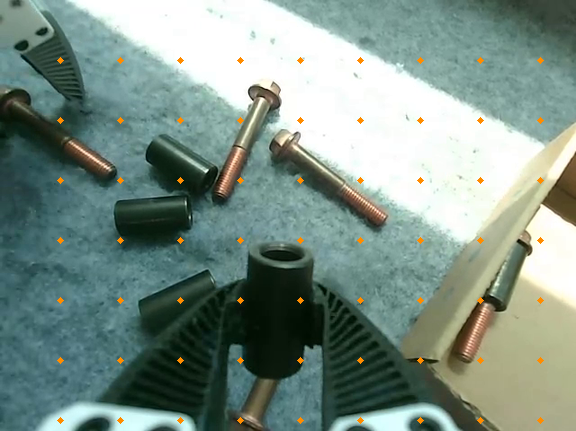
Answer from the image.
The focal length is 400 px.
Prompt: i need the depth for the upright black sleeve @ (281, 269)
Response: 4.4 in.

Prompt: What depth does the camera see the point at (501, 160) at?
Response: 9.7 in.

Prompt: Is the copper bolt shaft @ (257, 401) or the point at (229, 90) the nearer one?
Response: The copper bolt shaft @ (257, 401).

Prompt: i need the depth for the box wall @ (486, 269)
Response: 6.4 in.

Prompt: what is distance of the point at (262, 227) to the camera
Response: 8.4 in.

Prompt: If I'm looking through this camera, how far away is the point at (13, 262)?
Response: 7.6 in.

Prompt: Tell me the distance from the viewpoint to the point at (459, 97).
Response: 10.3 in.

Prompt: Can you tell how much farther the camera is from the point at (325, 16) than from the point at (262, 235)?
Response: 2.5 in.

